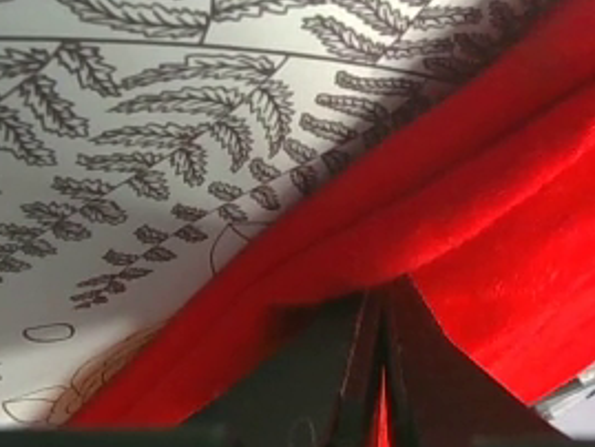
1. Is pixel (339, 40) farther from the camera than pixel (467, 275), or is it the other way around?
Pixel (467, 275), by depth.
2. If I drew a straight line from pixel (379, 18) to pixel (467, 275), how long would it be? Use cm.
Straight line: 7.0 cm.
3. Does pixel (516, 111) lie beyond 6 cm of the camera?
Yes
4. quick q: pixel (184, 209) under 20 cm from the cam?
Yes
